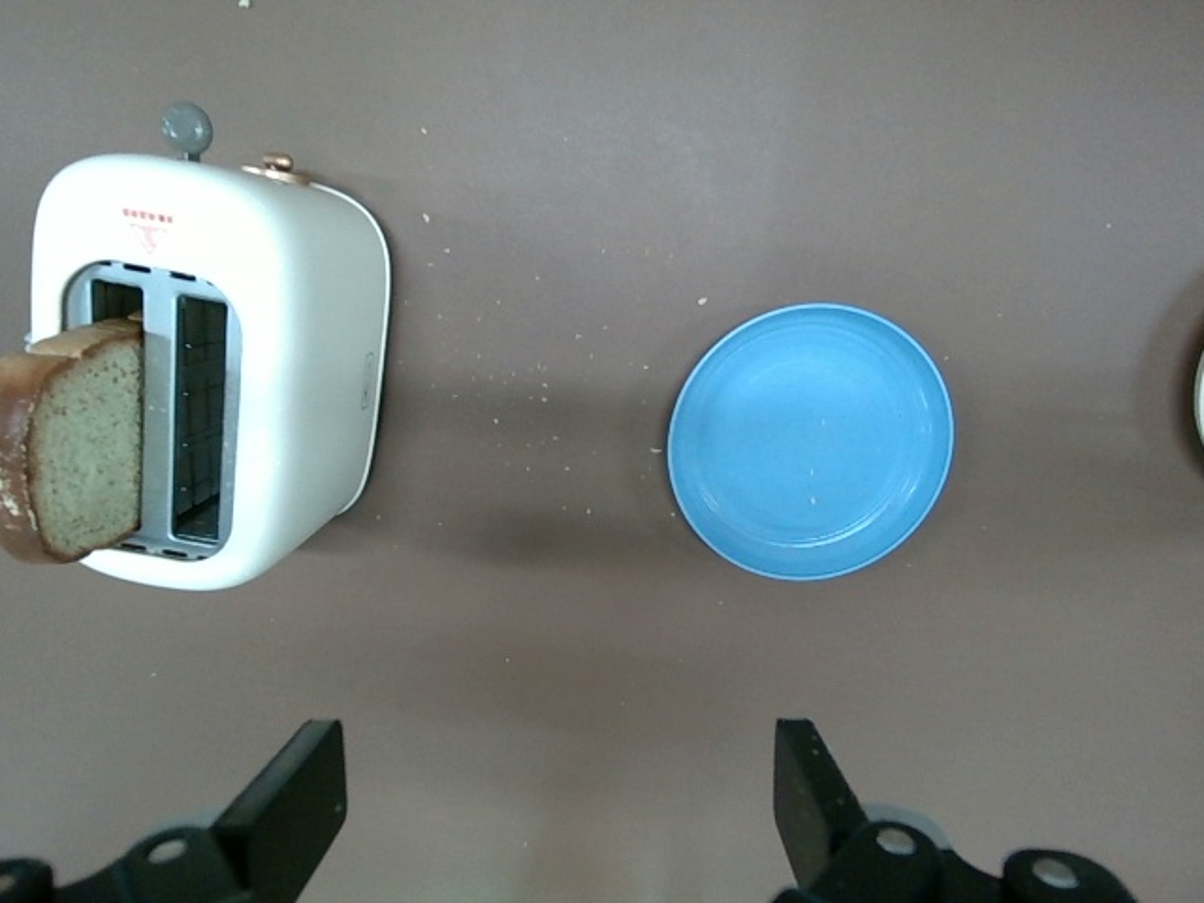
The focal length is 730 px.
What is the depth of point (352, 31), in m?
0.463
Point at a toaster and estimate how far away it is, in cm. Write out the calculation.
Position in the image: (253, 268)
Edge pixels: (209, 164), (209, 589)
Size in pixels = 589 - 164 = 425 px
Physical size: about 21.6 cm
Depth = focal length * physical size / size in pixels = 730 * 21.6 / 425 = 37.1 cm
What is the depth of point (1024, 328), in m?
0.507
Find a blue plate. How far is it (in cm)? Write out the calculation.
Position in the image: (813, 422)
Edge pixels: (668, 441), (952, 441)
Size in pixels = 952 - 668 = 284 px
Physical size: about 19.8 cm
Depth = focal length * physical size / size in pixels = 730 * 19.8 / 284 = 50.9 cm
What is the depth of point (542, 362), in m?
0.517
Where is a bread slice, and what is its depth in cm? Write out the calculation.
Position in the image: (72, 390)
Edge pixels: (71, 330), (71, 559)
Size in pixels = 559 - 330 = 229 px
Physical size: about 10.6 cm
Depth = focal length * physical size / size in pixels = 730 * 10.6 / 229 = 33.8 cm
